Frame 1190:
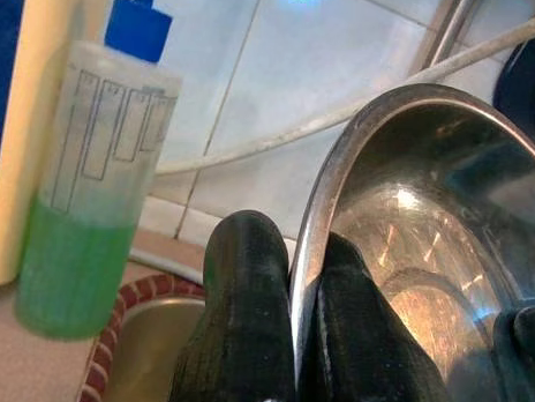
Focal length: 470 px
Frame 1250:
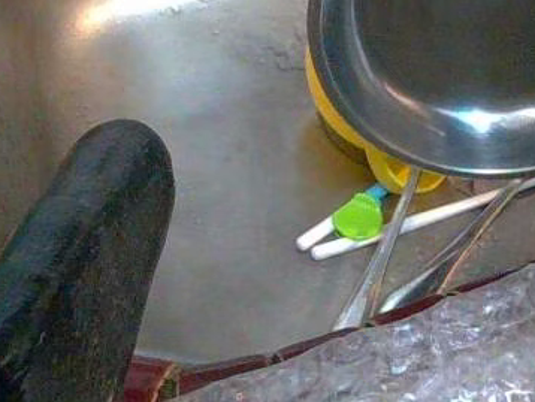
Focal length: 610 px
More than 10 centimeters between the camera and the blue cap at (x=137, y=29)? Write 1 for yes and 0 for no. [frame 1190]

1

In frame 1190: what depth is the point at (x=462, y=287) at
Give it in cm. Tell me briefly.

Looks like 17.8 centimeters.

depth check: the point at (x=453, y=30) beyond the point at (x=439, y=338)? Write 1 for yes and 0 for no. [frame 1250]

1

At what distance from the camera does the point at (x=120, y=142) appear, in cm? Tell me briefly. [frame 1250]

Roughly 9.3 centimeters from the viewpoint.

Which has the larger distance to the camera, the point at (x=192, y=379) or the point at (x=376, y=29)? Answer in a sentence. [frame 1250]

It would be the point at (x=376, y=29).

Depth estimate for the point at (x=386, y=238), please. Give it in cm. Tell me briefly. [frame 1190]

15.8 centimeters or so.

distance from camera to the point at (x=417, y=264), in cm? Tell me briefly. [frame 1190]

About 16.6 centimeters.

